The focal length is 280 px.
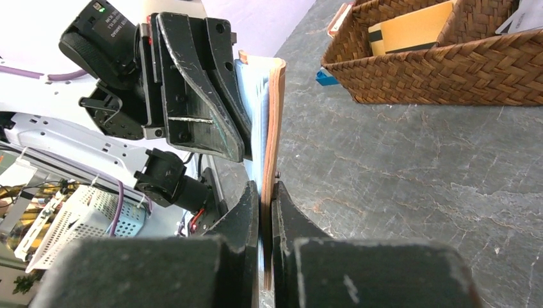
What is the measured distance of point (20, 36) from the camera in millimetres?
597

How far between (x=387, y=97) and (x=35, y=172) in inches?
33.91

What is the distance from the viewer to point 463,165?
0.236 meters

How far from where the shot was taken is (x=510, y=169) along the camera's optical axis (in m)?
0.209

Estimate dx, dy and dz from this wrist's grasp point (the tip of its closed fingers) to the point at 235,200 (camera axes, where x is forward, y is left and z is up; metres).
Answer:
(0.348, 0.060, -0.065)

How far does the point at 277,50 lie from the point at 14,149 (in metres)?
0.701

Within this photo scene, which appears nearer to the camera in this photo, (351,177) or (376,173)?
(376,173)

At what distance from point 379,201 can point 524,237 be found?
11.3 centimetres

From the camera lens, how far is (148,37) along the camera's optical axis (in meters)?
0.211

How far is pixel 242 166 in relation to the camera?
545 millimetres

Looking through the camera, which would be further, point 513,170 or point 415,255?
point 513,170

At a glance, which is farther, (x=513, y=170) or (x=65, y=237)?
(x=65, y=237)

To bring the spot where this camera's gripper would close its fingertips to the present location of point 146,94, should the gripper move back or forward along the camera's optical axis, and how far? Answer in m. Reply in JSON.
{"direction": "forward", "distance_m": 0.073}

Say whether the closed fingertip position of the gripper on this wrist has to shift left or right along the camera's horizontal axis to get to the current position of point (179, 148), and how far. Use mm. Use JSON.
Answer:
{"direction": "left", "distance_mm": 69}

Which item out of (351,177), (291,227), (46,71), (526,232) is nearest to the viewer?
(291,227)

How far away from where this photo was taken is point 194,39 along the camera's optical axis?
213 millimetres

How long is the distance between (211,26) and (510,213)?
26.0cm

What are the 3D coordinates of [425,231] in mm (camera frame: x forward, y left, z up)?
(233, -132, -65)

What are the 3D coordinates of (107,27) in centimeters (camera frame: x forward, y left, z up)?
(24.6, 14.6, 11.4)

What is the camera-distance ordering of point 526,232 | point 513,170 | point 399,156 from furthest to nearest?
1. point 399,156
2. point 513,170
3. point 526,232

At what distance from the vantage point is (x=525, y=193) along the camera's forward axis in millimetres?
196

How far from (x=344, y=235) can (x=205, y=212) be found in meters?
0.323

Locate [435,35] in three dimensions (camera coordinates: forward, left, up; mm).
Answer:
(299, -180, 130)

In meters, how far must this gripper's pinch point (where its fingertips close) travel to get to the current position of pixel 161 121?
0.128

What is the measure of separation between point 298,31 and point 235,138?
1.922 ft

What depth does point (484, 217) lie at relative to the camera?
0.207 meters

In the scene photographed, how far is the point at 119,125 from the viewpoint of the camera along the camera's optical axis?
0.326m
